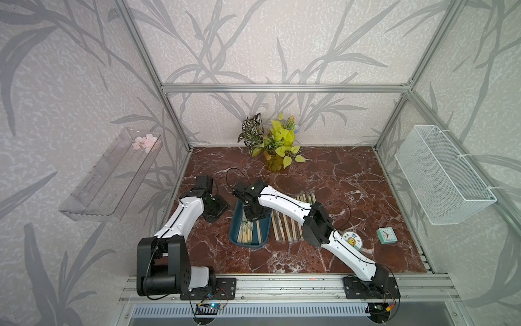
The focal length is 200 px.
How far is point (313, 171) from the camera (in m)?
1.116
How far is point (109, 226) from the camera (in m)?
0.695
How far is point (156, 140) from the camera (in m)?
0.756
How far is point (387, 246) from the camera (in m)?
0.859
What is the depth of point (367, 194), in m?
1.020
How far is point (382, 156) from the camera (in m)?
1.233
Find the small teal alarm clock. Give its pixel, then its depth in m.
(386, 235), 0.861 m
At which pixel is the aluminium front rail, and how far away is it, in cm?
(324, 289), 76.1 cm
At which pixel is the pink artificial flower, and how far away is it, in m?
(150, 143), 0.770 m
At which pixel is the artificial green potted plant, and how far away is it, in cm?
(276, 145), 92.9 cm
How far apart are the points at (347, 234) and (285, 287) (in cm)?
31.5
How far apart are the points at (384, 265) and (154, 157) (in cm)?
99.9
